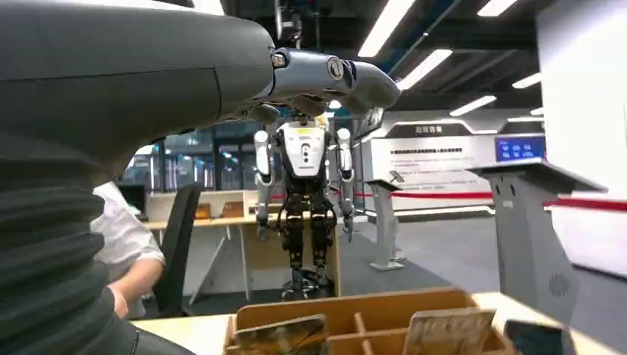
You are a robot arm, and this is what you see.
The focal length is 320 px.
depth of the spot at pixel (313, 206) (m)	2.085
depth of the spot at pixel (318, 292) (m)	2.378
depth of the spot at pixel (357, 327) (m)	0.224
